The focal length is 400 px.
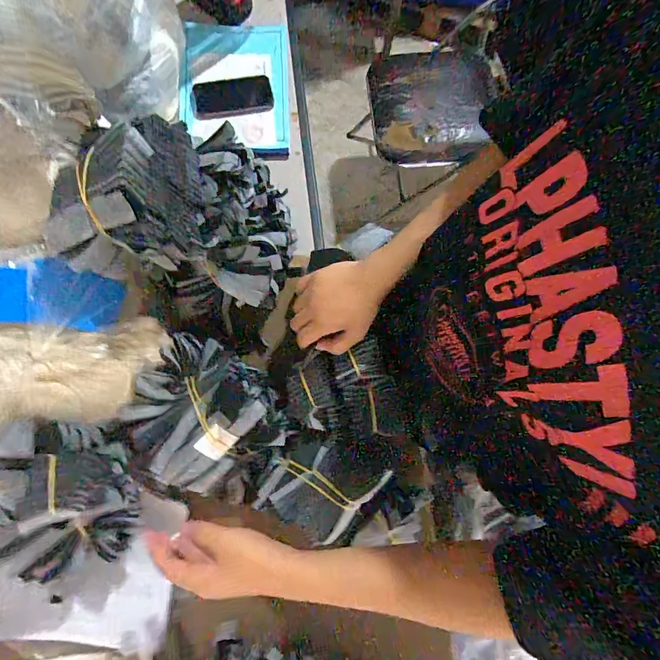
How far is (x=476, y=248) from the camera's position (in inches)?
13.64

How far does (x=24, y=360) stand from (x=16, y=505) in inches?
6.57

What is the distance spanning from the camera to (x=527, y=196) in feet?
0.950

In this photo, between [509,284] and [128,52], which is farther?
[128,52]

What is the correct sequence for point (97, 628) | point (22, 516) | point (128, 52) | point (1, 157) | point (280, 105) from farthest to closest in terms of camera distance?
point (280, 105) → point (128, 52) → point (97, 628) → point (1, 157) → point (22, 516)

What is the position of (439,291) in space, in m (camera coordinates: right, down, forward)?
(0.111, -0.039, 0.406)

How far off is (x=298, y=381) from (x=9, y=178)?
462 millimetres

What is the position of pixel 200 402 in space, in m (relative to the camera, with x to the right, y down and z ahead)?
(-0.185, 0.104, 0.572)

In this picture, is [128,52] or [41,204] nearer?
[41,204]

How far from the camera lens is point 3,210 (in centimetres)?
52.8

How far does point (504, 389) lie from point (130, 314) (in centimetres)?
47.8

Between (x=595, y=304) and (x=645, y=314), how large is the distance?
0.025 m

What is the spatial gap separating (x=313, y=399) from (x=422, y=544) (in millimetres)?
227

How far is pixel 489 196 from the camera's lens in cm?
32.7

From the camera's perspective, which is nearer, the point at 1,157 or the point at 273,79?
the point at 1,157

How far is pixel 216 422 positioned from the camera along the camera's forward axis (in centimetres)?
54.9

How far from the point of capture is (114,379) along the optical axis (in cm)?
53.3

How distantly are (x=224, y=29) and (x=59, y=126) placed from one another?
0.513m

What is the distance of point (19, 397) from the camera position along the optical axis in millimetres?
487

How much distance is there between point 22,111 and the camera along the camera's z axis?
482 mm

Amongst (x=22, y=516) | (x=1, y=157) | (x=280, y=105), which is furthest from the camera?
(x=280, y=105)

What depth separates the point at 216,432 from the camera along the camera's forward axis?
549 millimetres

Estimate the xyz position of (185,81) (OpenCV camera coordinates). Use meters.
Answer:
(-0.278, -0.478, 0.770)
